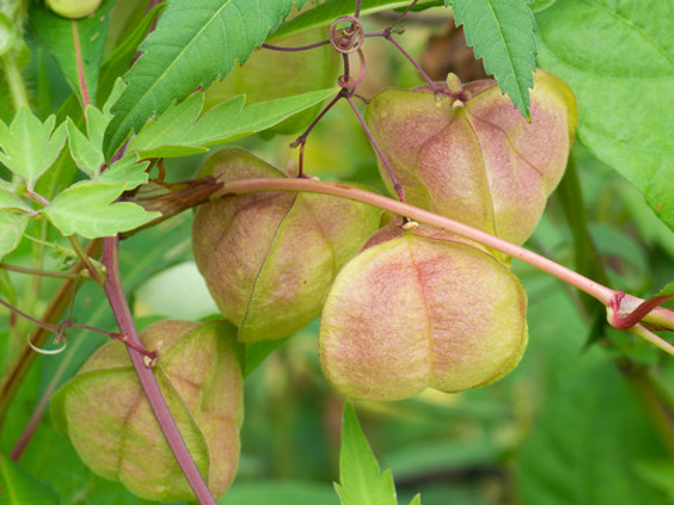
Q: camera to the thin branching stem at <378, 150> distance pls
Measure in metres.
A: around 0.211 m
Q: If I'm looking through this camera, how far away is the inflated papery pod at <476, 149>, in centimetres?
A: around 21.1 cm
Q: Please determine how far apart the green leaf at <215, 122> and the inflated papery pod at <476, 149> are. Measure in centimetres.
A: around 4.0 cm
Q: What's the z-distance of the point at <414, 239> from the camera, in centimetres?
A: around 20.4 cm
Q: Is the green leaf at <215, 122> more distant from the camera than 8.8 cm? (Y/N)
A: Y
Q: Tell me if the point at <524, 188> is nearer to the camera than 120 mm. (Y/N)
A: N
